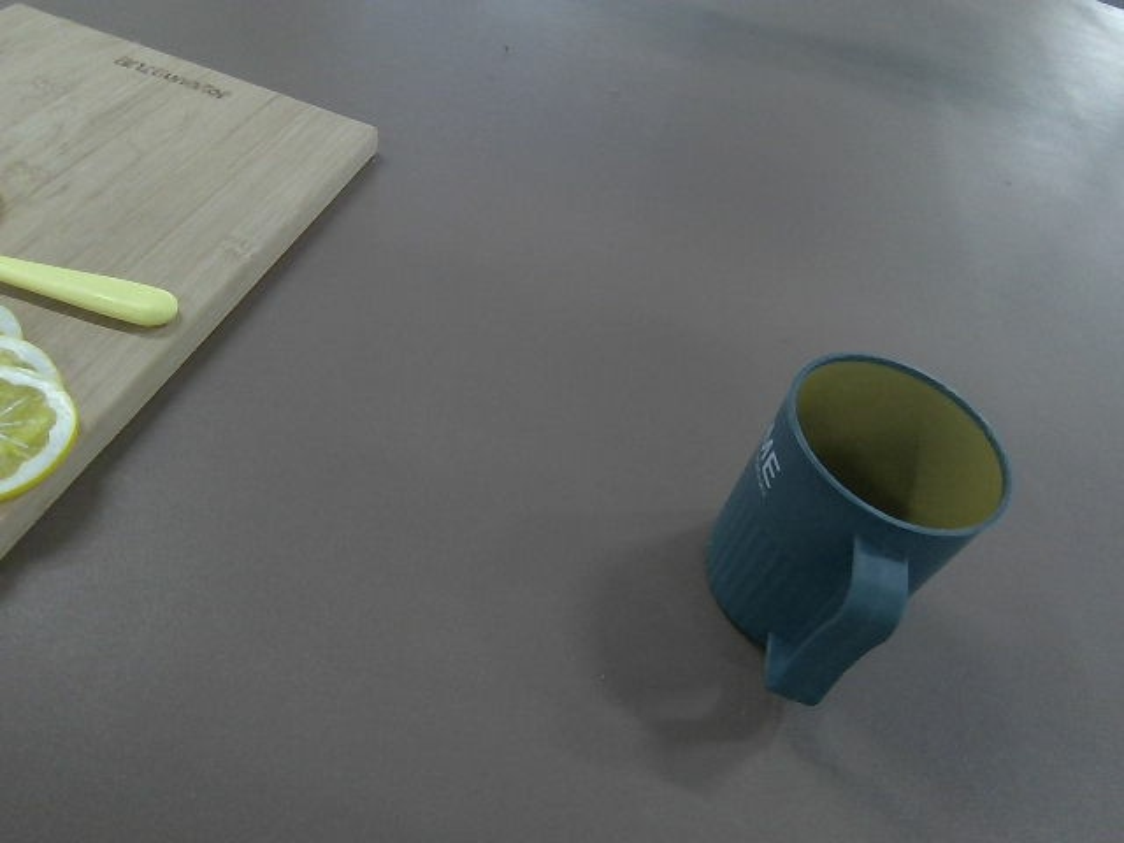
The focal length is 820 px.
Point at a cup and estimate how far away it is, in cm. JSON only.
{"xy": [875, 475], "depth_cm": 33.3}
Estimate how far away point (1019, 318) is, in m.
0.54
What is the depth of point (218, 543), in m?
0.30
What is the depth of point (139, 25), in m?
0.54
